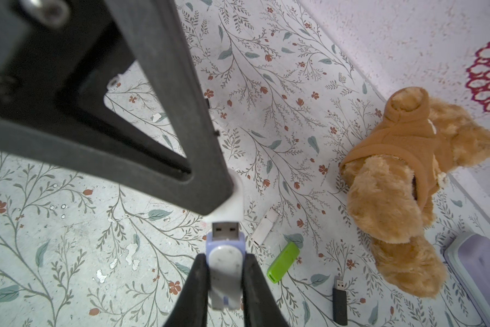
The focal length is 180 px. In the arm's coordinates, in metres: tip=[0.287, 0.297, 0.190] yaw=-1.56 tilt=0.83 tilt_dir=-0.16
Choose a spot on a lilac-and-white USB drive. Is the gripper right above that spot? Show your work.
Lilac-and-white USB drive: at (224, 269)
Where the gripper would land: (226, 265)
Gap right in the picture ≈ -0.002 m
Gap up in the picture ≈ 0.000 m
Picture right, in the arm's axes = (cos(yaw), sin(yaw)) = (cos(-1.56), sin(-1.56)) = (0.011, -1.000)
Picture up, in the arm's axes = (-sin(yaw), cos(yaw)) = (1.000, 0.011)
Move = gap right × picture right + gap up × picture up = -0.002 × (0.011, -1.000) + 0.000 × (1.000, 0.011) = (0.000, 0.002) m
New position = tip + move = (0.287, 0.297) + (0.000, 0.002) = (0.287, 0.299) m
Length of the move = √(0.000² + 0.002²) = 0.002 m
Lined up (within 0.02 m)? 0.002 < 0.02, so yes
